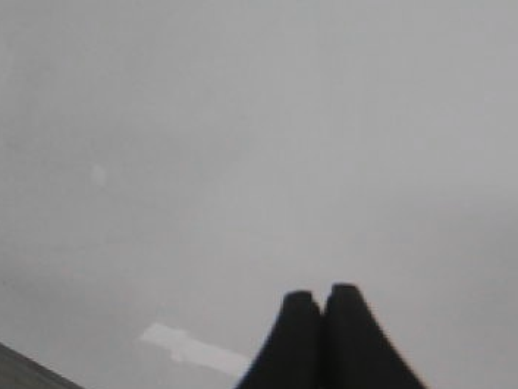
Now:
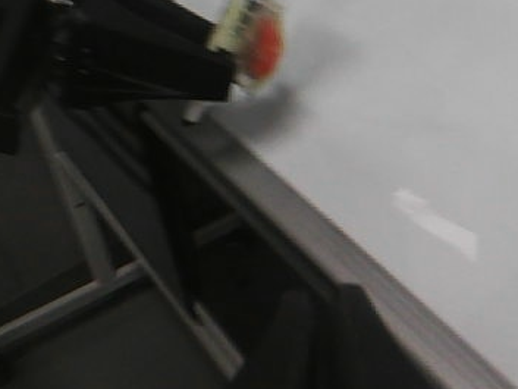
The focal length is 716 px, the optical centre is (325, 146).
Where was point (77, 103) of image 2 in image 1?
moved
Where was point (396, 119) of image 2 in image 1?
[102, 240]
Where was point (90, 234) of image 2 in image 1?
out of view
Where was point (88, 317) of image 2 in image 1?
out of view
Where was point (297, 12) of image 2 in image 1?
out of view
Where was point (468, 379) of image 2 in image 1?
out of view
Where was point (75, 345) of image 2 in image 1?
out of view
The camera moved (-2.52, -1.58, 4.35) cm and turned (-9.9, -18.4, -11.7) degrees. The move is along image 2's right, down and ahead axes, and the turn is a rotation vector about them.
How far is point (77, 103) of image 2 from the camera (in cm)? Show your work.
In image 1: it moved, so can't triangulate
Depth by eye ≈ 31.6 cm
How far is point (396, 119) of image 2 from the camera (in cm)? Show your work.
In image 1: (102, 240)
Lens distortion: small
With the camera's turn undone = (102, 240) rotated by (9.9, 18.4, 11.7) degrees = (337, 92)
Shift in x = 337 − 396 = -59 px
Pixels from centre = 337 − 325 = 12 px
Depth = (focal length × move right − pixels from centre × move ahead) / shift = (716 × (-2.52) − 12 × 4.35) / (-59) = (-1804.32 − 52.2) / (-59) = -1856.52 / (-59) = 31.5 cm
